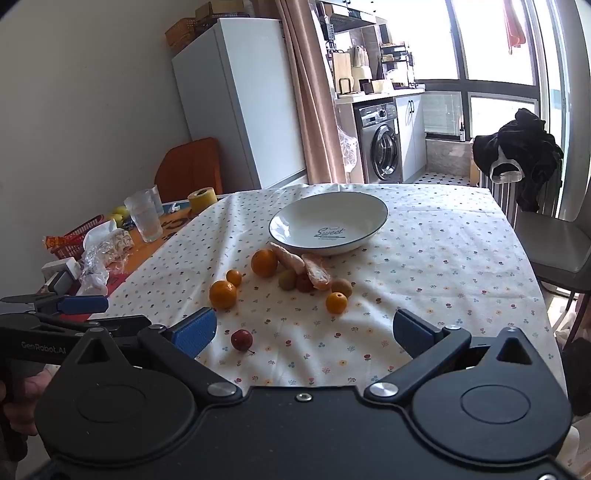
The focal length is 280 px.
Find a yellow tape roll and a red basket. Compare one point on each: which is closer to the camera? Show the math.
Yellow tape roll: pixel (202, 198), depth ~ 73.0 cm
Red basket: pixel (74, 240), depth ~ 63.1 cm
Depths: 63.1 < 73.0
Answer: red basket
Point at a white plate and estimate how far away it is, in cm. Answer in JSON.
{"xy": [296, 222], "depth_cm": 52.8}
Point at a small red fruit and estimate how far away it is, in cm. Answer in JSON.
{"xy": [241, 340], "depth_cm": 29.5}
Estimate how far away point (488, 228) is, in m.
0.41
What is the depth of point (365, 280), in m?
0.37
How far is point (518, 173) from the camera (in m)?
0.90
